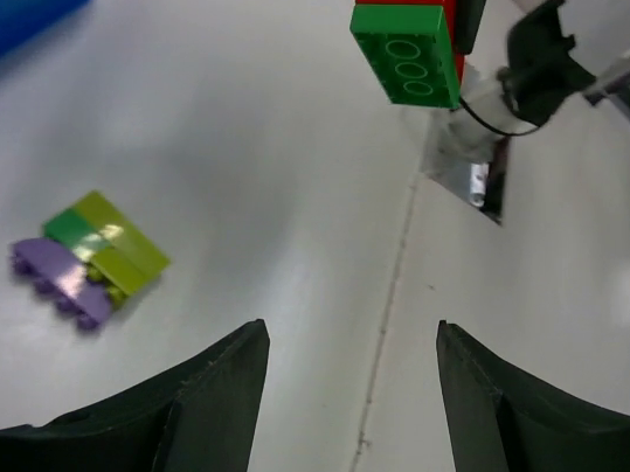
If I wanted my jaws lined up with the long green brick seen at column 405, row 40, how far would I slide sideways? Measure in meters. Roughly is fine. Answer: 0.02 meters right.
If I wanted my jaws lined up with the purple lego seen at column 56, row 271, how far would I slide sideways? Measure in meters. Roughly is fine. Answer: 0.17 meters left.
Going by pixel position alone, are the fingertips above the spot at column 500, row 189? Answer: No.
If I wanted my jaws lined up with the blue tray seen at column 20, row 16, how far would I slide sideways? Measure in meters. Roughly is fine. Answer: 0.21 meters left.
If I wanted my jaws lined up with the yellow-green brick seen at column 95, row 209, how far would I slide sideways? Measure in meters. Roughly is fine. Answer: 0.16 meters left.
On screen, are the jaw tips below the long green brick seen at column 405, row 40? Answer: Yes.
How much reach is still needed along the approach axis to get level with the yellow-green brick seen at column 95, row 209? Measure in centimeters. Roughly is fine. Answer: Something like 13 centimeters.
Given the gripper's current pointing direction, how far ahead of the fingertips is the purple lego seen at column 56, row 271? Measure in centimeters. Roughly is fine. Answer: 9 centimeters along the approach axis.
